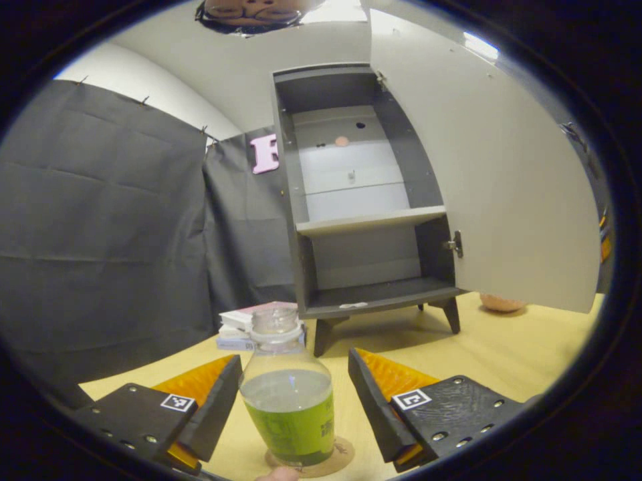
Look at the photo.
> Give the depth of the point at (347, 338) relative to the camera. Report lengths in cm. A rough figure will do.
58 cm
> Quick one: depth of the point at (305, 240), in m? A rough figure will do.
0.60 m
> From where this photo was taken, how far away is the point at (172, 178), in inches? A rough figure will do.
39 in
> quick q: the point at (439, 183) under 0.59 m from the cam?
Yes
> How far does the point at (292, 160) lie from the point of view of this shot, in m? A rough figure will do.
0.59 m
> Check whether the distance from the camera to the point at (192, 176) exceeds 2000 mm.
No
